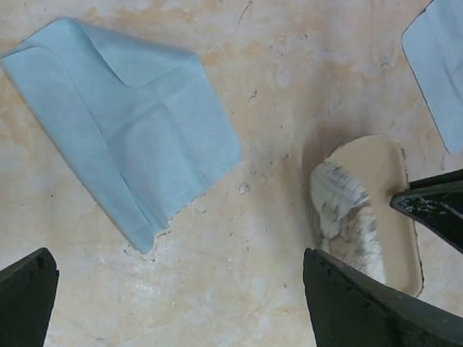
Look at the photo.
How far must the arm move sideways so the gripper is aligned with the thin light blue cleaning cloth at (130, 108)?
0.031 m to the left or so.
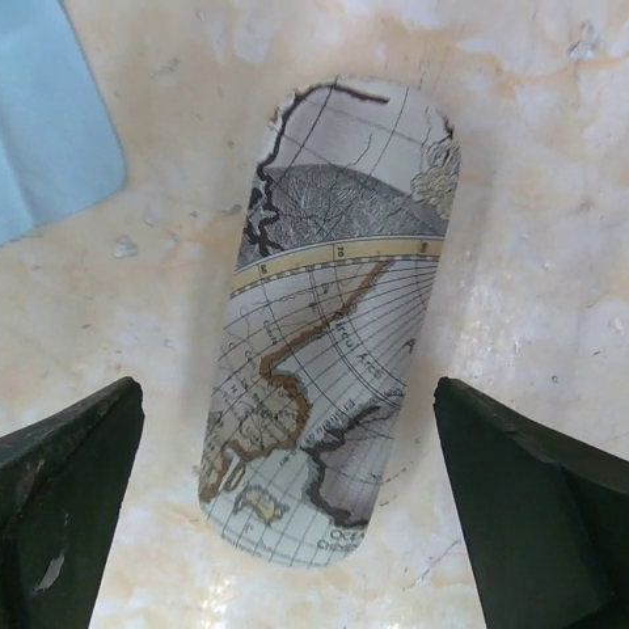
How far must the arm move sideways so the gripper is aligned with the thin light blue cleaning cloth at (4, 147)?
0.106 m to the left or so.
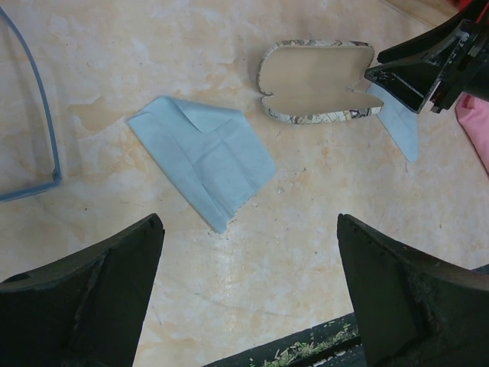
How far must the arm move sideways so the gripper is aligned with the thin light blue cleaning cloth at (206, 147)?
0.045 m to the left or so.
